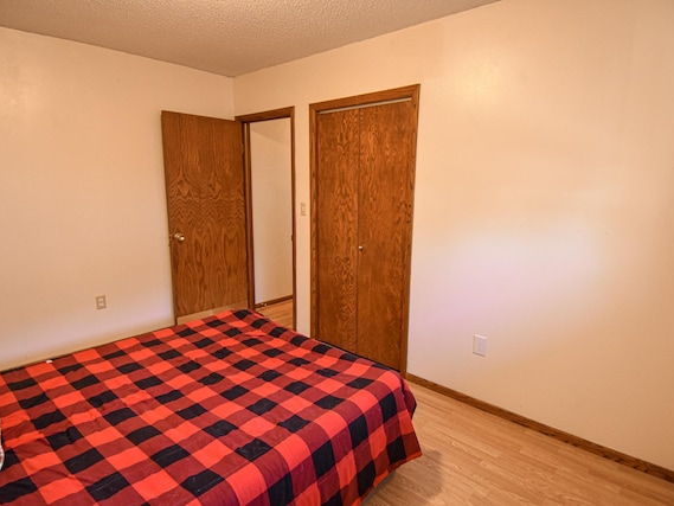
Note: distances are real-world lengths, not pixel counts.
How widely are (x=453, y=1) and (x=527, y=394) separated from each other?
2.27 m

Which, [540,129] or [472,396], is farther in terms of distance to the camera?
[472,396]

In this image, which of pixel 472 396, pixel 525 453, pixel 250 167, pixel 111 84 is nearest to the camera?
pixel 525 453

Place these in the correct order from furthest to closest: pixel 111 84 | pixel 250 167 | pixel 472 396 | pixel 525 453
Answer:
pixel 250 167, pixel 111 84, pixel 472 396, pixel 525 453

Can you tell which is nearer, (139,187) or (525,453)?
(525,453)

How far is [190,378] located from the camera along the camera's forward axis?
5.63 feet

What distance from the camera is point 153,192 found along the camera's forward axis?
324 cm

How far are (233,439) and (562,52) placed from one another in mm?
2305

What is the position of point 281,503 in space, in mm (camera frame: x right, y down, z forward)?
(-174, 781, 1167)

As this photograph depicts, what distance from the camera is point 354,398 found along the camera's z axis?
1526 millimetres

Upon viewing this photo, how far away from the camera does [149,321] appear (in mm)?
3346

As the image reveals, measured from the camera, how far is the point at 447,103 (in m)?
2.30

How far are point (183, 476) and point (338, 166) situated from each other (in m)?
2.30

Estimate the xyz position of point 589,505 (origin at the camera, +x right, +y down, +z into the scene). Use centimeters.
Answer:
(113, 113, 166)

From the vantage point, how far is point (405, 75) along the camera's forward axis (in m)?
2.46

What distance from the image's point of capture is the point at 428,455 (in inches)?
77.4

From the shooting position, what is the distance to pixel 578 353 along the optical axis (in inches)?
78.5

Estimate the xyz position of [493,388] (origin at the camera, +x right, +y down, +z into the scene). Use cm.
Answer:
(98, 84, 232)

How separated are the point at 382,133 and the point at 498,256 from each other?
1158 millimetres

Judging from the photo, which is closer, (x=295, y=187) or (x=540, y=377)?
(x=540, y=377)

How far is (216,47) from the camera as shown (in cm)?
282

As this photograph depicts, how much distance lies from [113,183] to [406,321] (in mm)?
2550

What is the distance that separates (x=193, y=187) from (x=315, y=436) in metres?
2.64
